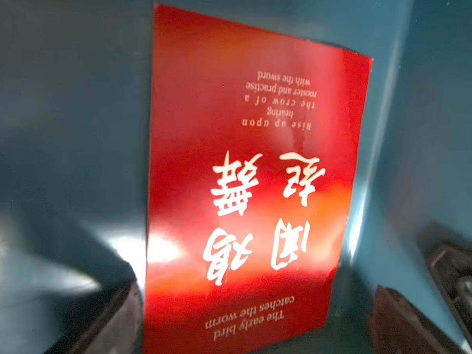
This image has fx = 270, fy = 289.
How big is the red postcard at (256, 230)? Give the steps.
True span ~ 13.2 cm
Edge pixels: (252, 350), (263, 30)
Apparent span = sqrt((263 - 252)**2 + (350 - 30)**2) = 320 px
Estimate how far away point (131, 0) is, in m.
0.075
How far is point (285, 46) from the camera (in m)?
0.099
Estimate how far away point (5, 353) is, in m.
0.082
